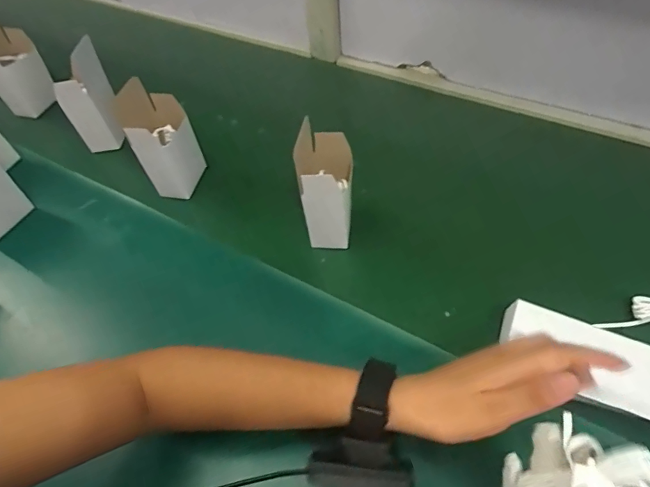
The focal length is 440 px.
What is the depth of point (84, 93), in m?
0.599
